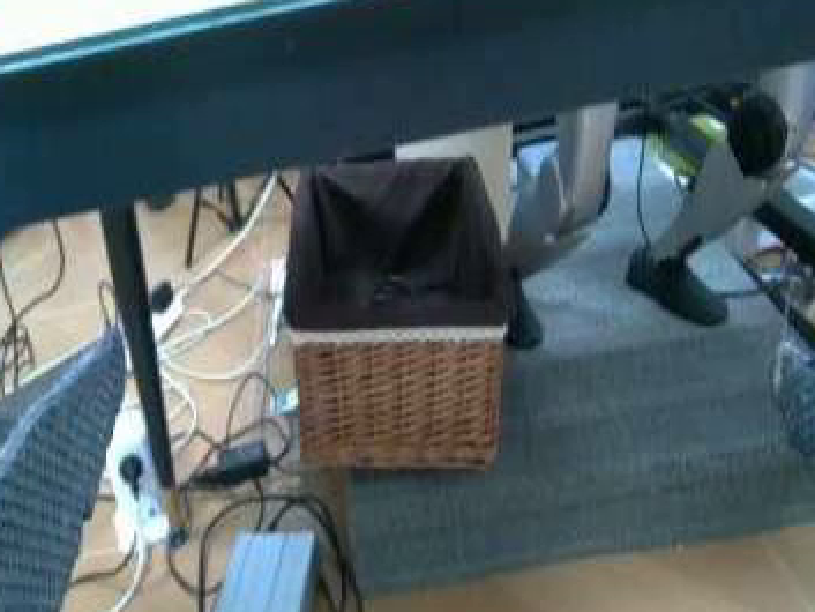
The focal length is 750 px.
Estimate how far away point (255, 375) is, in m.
1.592
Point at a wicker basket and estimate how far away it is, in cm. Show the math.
Pixel: (386, 398)
Endpoints: (301, 398), (499, 398)
Size in pixels = 499 - 301 = 198 px
Real size: about 28.4 cm
Depth = focal length * real size / size in pixels = 750 * 28.4 / 198 = 107.6 cm
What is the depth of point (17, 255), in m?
2.257
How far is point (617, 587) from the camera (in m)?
1.070
